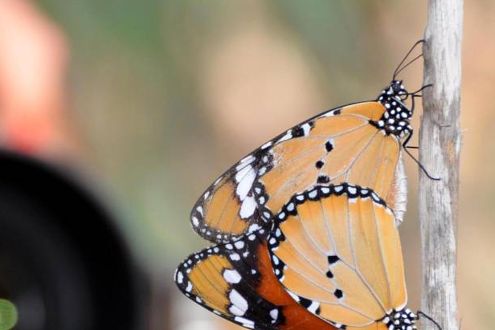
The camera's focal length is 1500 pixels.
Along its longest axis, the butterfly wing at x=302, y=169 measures 39 mm.
